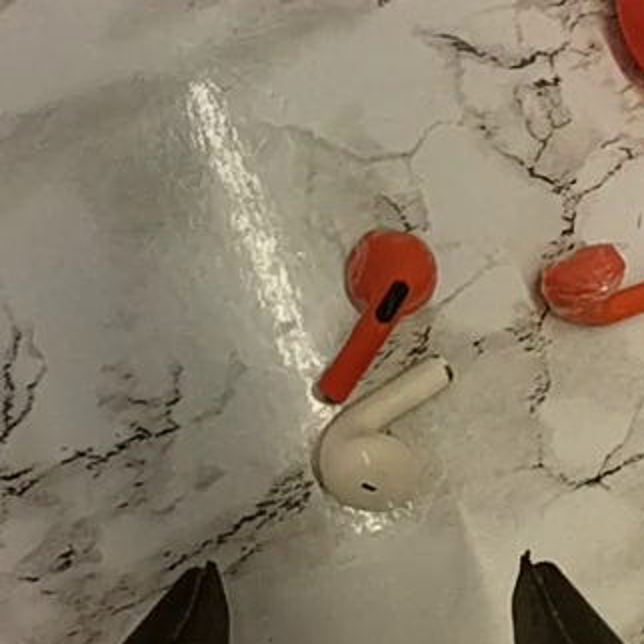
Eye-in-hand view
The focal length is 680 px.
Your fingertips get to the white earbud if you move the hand 0.1 cm left, 0.2 cm up and 2.9 cm forward.
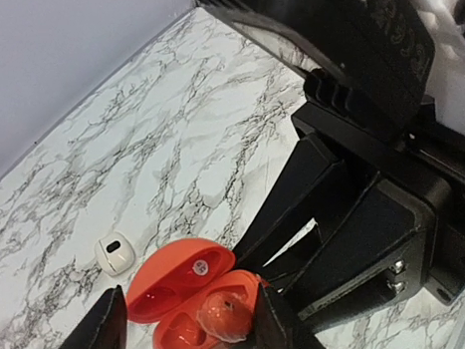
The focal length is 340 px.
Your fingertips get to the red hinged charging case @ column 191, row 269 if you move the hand 0.0 cm right, 0.0 cm up and 1.5 cm forward.
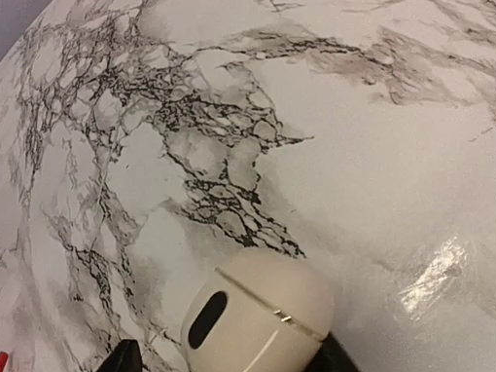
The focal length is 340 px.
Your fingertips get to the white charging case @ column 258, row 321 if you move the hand 1.1 cm right, 2.5 cm up and 0.9 cm back.
